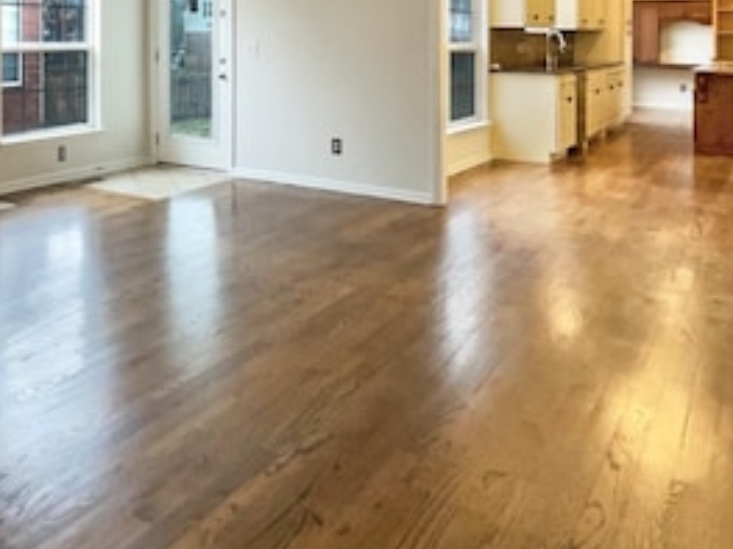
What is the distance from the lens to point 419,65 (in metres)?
6.11

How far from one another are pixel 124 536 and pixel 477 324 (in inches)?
81.5

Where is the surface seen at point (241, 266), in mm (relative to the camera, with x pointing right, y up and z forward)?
(-685, 49, 4442)

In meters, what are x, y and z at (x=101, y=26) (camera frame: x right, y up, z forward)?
(-2.26, 2.13, 6.58)

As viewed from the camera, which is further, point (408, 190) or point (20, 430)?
point (408, 190)

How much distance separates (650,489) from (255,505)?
109 centimetres

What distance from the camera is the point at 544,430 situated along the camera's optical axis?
2.90 meters

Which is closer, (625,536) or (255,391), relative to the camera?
(625,536)

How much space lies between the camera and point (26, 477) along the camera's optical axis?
2.29 metres

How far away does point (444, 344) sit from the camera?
3.56 m

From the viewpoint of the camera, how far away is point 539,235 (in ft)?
18.1

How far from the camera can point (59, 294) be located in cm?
380

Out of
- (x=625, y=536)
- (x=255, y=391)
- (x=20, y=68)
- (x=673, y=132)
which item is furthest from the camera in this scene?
(x=673, y=132)

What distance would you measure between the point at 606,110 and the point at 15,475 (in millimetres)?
9907

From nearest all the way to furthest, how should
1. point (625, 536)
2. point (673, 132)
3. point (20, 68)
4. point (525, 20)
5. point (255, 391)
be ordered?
point (625, 536), point (255, 391), point (20, 68), point (525, 20), point (673, 132)

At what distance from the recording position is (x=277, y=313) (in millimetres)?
3765

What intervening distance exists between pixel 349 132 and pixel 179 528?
183 inches

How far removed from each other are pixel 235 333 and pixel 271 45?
148 inches

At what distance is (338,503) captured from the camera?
2.36 metres

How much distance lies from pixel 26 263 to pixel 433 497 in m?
2.77

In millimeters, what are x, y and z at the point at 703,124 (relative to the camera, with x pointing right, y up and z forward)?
(3373, 1654, 9453)

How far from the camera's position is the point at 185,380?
2997 mm
